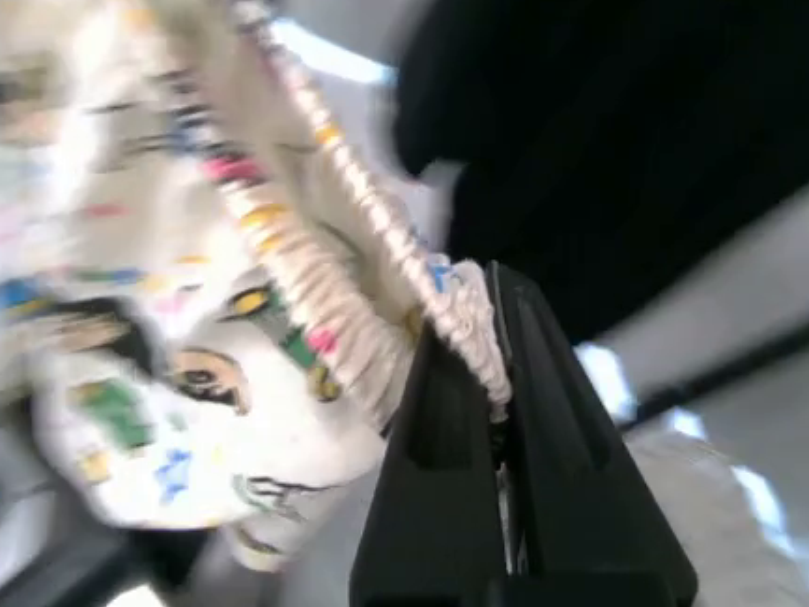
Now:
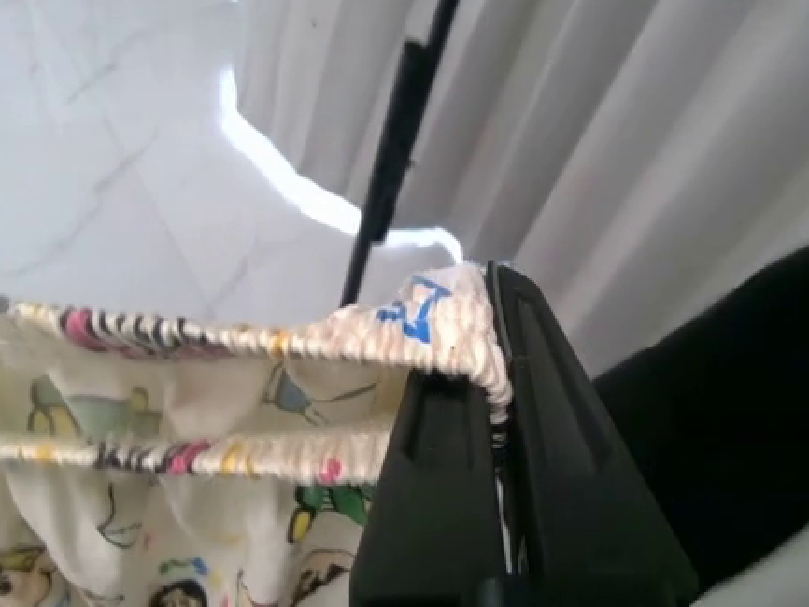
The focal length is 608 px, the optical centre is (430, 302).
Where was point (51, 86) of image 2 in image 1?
out of view
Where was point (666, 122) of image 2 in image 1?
out of view
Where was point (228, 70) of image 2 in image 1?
out of view
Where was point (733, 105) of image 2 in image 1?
out of view
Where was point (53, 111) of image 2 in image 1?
out of view
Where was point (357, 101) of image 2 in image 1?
out of view
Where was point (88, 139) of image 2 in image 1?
out of view
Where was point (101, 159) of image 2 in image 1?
out of view
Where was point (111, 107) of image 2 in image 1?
out of view
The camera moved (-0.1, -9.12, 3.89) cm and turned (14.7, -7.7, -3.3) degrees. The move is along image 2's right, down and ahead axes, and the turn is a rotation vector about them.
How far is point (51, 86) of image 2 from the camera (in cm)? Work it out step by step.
In image 1: out of view, so can't triangulate
Depth ≈ 144.2 cm
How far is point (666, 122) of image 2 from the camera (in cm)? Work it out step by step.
In image 1: out of view, so can't triangulate
Depth ≈ 91.0 cm
